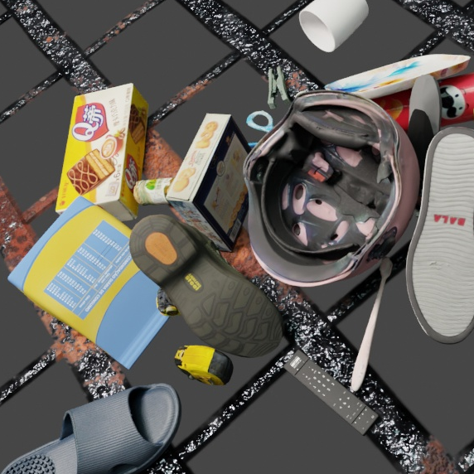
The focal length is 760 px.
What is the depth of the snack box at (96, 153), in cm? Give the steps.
Edge pixels: (131, 83), (113, 215)
Actual size parallel to the image plane ≈ 21.4 cm
Size in the image = √((131 − 113)² + (215 − 83)²) = 133 px
Distance = focal length × actual size / size in the image = 760 × 21.4 / 133 = 122.3 cm
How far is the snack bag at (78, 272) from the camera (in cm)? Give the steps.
Edge pixels: (42, 235), (161, 327)
Actual size parallel to the image plane ≈ 21.2 cm
Size in the image = √((161 − 42)² + (327 − 235)²) = 150 px
Distance = focal length × actual size / size in the image = 760 × 21.2 / 150 = 107.4 cm
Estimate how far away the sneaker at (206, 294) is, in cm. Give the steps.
Edge pixels: (136, 224), (271, 352)
Actual size parallel to the image plane ≈ 24.5 cm
Size in the image = √((271 − 136)² + (352 − 224)²) = 186 px
Distance = focal length × actual size / size in the image = 760 × 24.5 / 186 = 100.1 cm
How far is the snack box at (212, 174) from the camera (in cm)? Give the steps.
Edge pixels: (222, 114), (222, 250)
Actual size parallel to the image plane ≈ 19.2 cm
Size in the image = 250 − 114 = 136 px
Distance = focal length × actual size / size in the image = 760 × 19.2 / 136 = 107.3 cm
